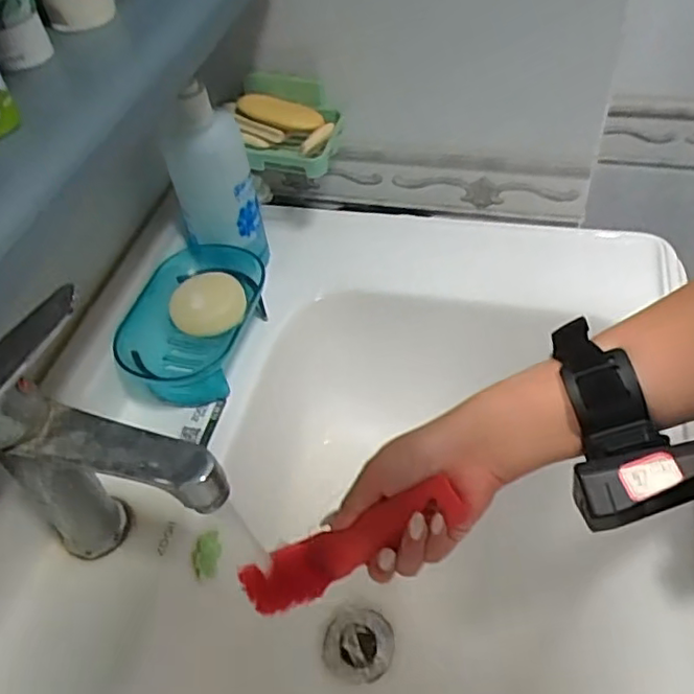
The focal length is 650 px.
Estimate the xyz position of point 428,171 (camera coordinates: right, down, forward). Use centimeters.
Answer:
(8.3, -18.0, 67.1)

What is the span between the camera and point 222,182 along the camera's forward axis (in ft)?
1.880

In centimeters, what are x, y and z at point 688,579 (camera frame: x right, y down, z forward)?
(22.0, 15.0, 42.0)

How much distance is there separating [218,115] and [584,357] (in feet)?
1.209

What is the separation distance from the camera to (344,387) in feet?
2.125

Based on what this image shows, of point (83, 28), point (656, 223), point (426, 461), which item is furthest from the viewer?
point (656, 223)

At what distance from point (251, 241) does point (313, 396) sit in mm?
161

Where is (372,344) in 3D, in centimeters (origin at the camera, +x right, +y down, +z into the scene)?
(2.5, -0.3, 63.0)

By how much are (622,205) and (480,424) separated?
0.474 metres

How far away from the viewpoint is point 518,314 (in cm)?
62.0

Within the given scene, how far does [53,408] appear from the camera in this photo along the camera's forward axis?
0.389m

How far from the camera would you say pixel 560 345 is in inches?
14.57

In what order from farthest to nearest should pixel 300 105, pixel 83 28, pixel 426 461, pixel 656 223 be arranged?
1. pixel 656 223
2. pixel 300 105
3. pixel 83 28
4. pixel 426 461

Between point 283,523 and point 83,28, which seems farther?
point 283,523

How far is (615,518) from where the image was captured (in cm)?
33.3

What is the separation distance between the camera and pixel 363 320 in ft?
2.023

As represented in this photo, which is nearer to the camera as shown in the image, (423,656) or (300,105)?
(423,656)

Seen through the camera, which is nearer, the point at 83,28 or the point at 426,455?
the point at 426,455

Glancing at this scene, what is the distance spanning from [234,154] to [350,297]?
16.3 centimetres

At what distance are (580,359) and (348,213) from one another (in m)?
0.400

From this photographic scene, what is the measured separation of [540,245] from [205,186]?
33.2 centimetres

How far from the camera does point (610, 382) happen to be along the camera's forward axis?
1.131 ft

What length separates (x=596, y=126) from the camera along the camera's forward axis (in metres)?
0.943
